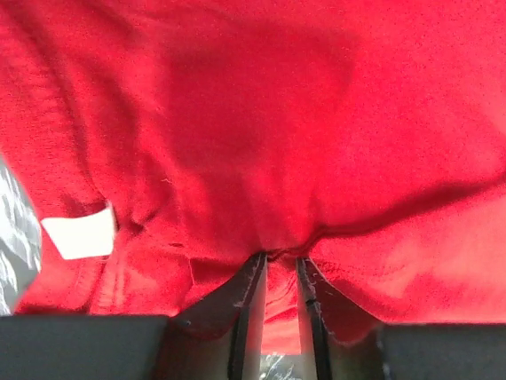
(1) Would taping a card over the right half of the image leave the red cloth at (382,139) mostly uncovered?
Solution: no
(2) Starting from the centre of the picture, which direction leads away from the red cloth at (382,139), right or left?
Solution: left
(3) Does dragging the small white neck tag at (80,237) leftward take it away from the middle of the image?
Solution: yes
